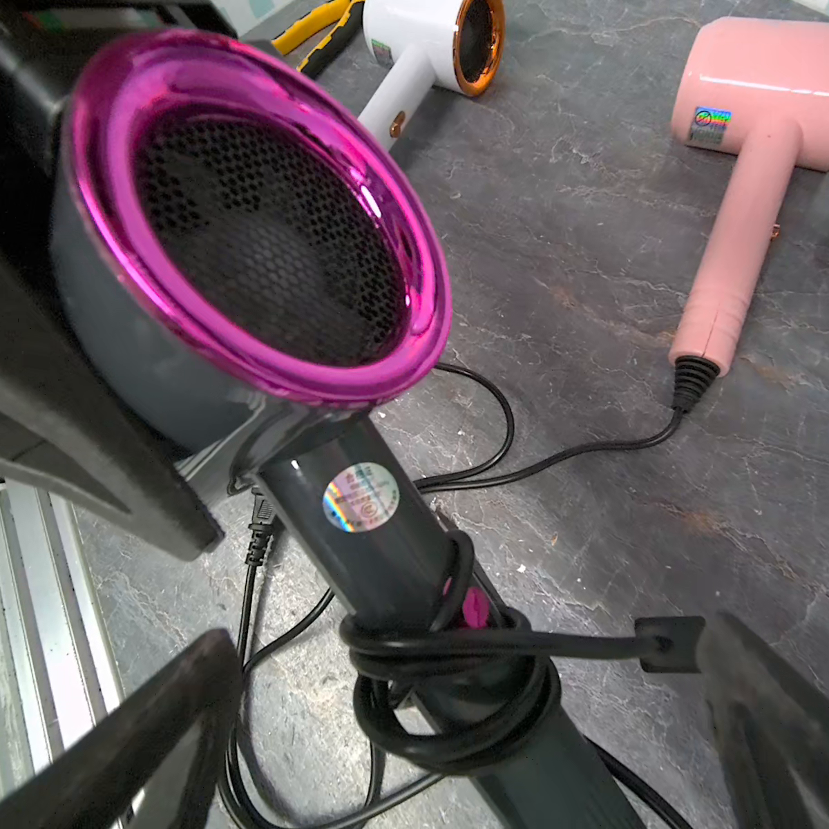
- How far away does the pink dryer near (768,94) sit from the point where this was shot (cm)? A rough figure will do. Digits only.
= 30
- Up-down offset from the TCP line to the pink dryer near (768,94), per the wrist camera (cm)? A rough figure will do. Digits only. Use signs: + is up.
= +12
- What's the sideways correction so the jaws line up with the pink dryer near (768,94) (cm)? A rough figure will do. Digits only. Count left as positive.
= -19
